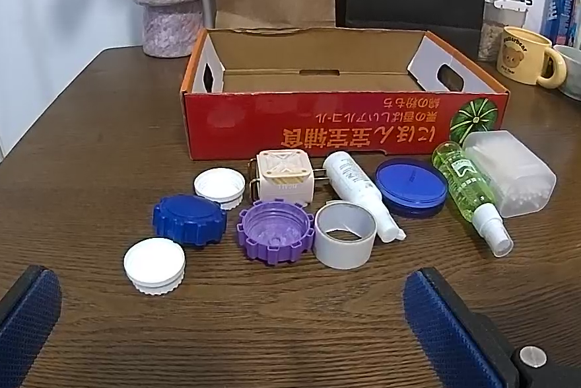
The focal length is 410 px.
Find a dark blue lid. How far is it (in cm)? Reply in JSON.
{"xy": [195, 221], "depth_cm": 27.3}
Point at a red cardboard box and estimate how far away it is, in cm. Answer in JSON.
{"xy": [275, 108], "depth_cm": 35.3}
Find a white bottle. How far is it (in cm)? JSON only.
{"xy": [352, 185], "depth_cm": 30.4}
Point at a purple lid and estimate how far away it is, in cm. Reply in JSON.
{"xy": [275, 232], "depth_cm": 27.9}
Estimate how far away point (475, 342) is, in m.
0.07
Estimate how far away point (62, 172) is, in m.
0.38
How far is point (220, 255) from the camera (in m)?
0.28
